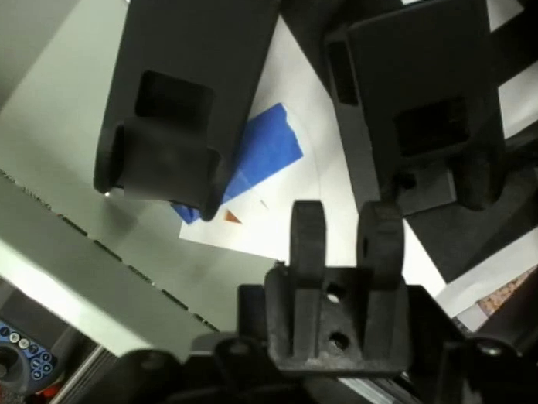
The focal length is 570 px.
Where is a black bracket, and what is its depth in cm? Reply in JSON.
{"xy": [200, 17], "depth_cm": 17.4}
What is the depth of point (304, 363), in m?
0.145
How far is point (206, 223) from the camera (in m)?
0.242
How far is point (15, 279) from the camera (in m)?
0.186
